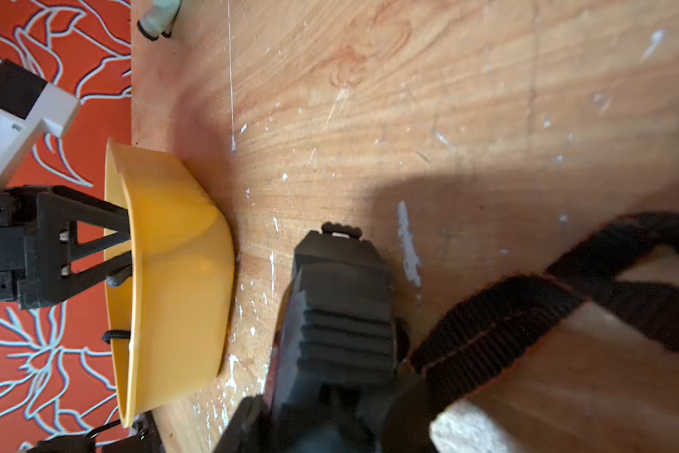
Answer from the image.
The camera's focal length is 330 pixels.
(1) In the direction the gripper is pointing, how far off is the yellow storage box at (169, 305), in millimetres? A rough figure will do. Digits only.
Solution: 101
(2) What is the lateral distance, with direction, from the gripper tips to the yellow storage box, in millimetres? A rough figure will do. Digits only. Positive means right.
Solution: -102
